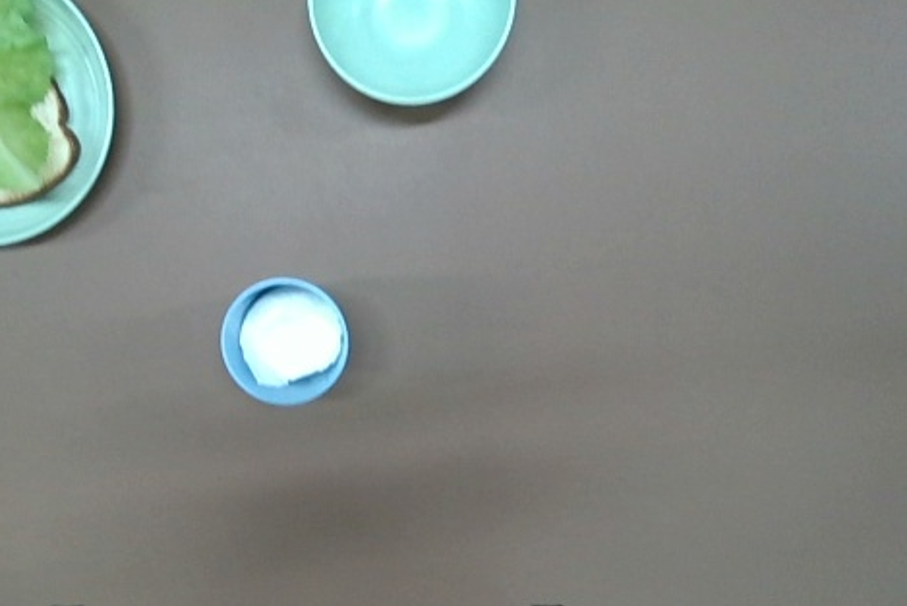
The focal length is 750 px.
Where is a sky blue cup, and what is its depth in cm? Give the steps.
Pixel: (310, 388)
Endpoints: (285, 277), (285, 405)
Size in pixels = 405 - 277 = 128 px
Physical size ~ 8.9 cm
Depth = focal length * physical size / size in pixels = 750 * 8.9 / 128 = 52.1 cm
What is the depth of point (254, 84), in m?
0.542
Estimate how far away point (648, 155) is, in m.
0.548
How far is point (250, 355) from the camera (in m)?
0.529
